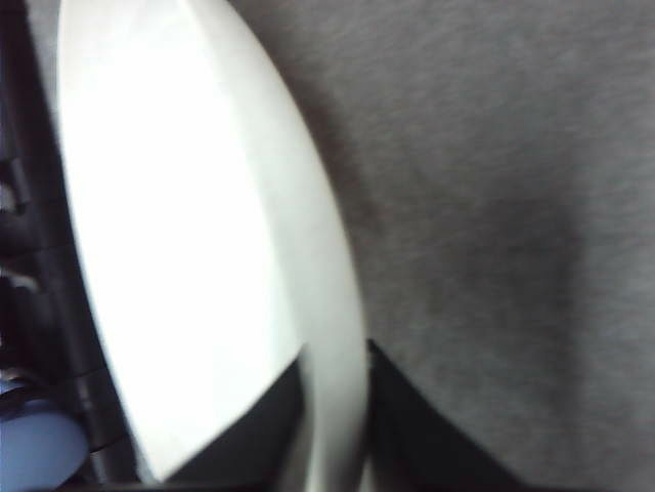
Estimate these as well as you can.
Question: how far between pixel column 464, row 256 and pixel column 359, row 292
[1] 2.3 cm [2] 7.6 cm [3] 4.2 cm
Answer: 3

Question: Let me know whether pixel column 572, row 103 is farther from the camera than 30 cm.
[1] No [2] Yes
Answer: 1

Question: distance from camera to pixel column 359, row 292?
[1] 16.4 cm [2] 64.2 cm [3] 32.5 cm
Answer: 1

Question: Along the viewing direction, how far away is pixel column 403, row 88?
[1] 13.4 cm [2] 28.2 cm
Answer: 1

